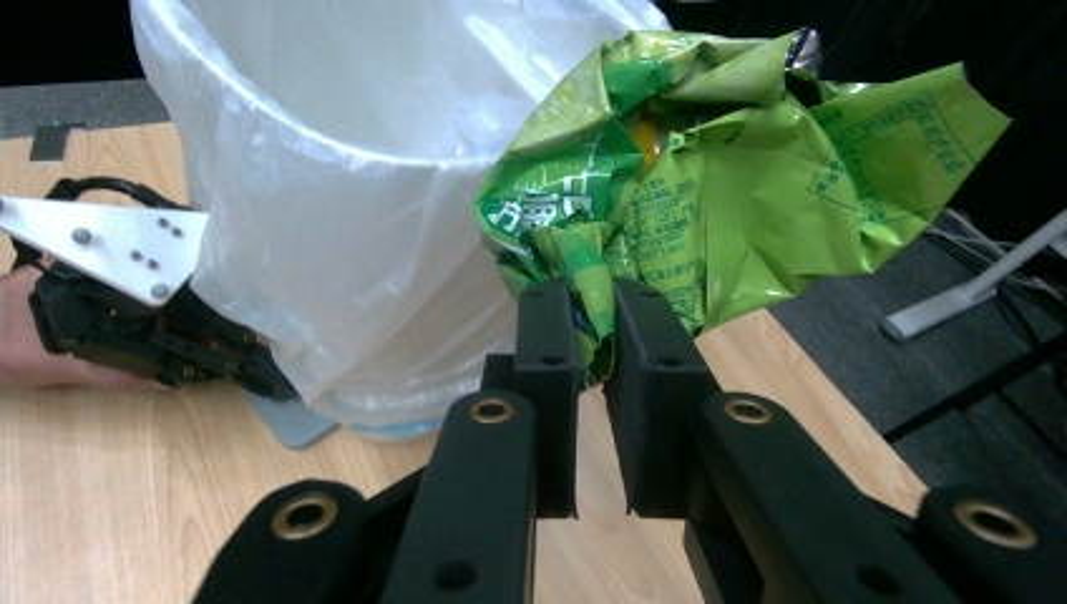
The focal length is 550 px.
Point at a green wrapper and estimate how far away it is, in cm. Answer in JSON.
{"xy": [715, 177], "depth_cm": 12.5}
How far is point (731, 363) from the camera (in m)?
0.463
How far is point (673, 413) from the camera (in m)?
0.077
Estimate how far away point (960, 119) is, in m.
0.104
